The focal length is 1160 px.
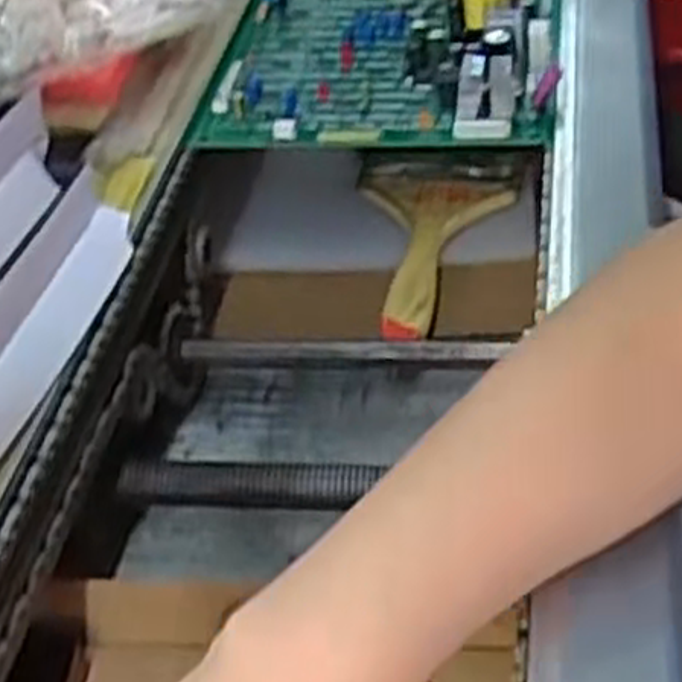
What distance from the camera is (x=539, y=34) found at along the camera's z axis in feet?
1.960

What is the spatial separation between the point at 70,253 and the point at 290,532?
0.160m

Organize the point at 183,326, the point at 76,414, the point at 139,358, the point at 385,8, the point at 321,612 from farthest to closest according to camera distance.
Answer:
the point at 385,8 > the point at 183,326 > the point at 139,358 > the point at 76,414 > the point at 321,612

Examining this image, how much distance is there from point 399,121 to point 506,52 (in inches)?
2.54

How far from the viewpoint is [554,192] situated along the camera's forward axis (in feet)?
1.677

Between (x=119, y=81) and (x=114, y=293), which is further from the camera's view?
(x=119, y=81)

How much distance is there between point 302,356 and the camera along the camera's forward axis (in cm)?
57.5

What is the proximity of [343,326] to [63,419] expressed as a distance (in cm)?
24.1

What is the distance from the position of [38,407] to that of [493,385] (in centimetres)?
20.1

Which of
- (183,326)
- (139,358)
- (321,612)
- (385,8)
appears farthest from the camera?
(385,8)

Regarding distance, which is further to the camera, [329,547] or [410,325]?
[410,325]

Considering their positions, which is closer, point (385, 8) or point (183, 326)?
point (183, 326)

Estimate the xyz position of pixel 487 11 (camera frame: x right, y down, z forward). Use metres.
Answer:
(0.080, -0.180, 0.620)

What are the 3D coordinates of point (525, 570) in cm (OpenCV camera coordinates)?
(5.2, 6.4, 32.4)

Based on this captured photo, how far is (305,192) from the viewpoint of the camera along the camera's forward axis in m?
0.714

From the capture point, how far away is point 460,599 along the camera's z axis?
0.316 metres

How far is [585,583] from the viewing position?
341 mm

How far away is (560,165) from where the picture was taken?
523 millimetres

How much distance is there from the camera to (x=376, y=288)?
671mm

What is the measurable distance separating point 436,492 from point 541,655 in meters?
0.059

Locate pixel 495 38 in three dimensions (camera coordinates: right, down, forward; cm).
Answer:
(7.9, -15.4, 58.1)

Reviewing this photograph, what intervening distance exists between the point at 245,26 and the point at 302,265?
0.490 feet

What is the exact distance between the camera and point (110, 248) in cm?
52.6
